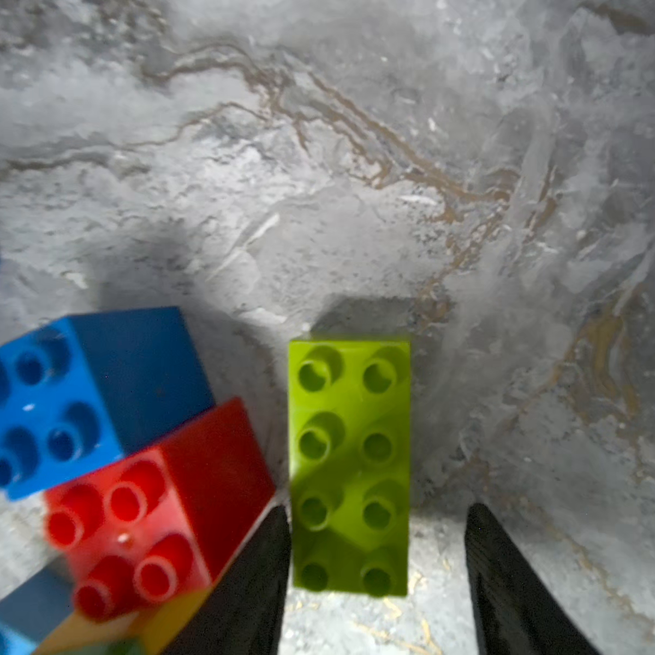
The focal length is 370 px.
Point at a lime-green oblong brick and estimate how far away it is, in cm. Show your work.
Position in the image: (348, 453)
Endpoints: (349, 339), (349, 593)
Size in the image = 593 - 339 = 254 px
Physical size ~ 6.1 cm
Distance = focal length * physical size / size in the image = 370 * 6.1 / 254 = 8.9 cm
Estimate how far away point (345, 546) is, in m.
0.09
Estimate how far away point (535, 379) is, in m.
0.11
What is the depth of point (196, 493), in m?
0.09
